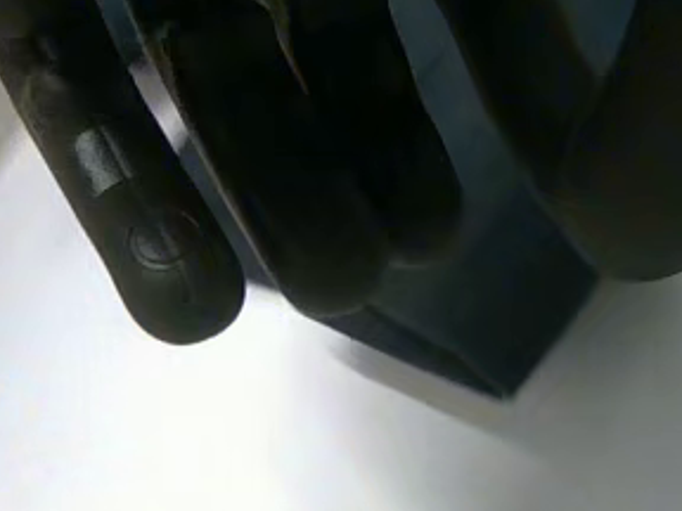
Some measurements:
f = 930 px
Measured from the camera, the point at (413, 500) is 9.4 in away.
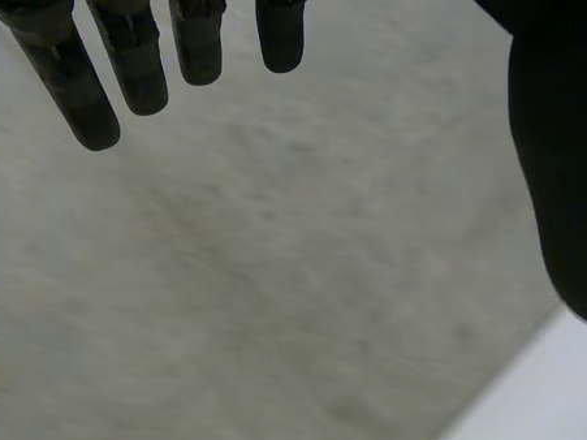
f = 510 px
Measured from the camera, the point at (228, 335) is 23.7 in away.
